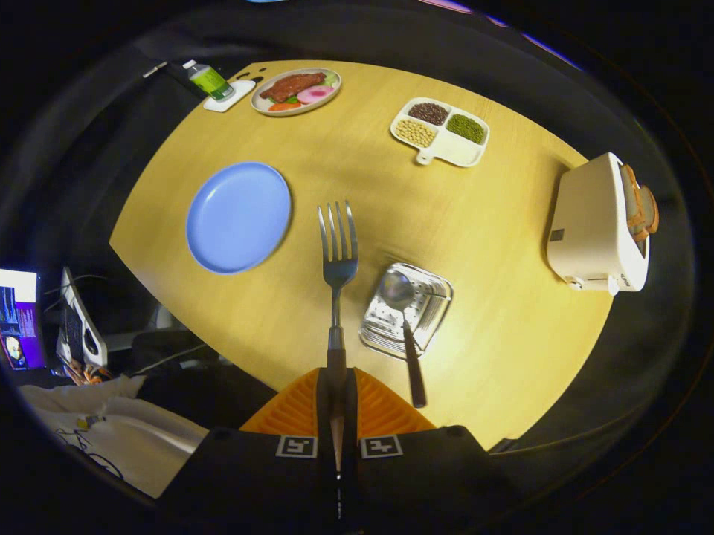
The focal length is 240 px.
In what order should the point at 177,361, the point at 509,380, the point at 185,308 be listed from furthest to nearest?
the point at 177,361 → the point at 185,308 → the point at 509,380

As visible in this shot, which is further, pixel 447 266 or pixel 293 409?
pixel 447 266

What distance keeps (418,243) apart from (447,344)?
167mm

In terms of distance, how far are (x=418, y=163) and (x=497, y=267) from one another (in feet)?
0.715

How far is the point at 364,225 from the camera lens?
0.343 m

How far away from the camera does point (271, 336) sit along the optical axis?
1.107ft

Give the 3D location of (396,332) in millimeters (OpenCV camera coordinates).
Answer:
(53, 99, 312)

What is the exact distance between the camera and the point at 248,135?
0.388m

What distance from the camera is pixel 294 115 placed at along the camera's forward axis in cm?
38.3

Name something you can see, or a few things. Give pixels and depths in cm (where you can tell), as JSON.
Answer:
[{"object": "plate", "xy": [239, 217], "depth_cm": 35.8}, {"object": "wire cutlery holder", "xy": [432, 309]}, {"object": "shiny metal fork", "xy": [338, 260]}]

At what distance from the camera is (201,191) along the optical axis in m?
0.346

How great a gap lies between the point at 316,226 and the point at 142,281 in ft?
1.402

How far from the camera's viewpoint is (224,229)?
1.177ft

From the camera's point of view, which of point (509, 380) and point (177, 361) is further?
point (177, 361)

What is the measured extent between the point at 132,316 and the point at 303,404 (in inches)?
64.95

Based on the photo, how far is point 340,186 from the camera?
0.354 m

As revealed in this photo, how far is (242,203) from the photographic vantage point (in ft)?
1.178

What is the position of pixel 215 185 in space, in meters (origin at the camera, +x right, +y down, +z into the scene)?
(-0.245, -0.170, 0.355)
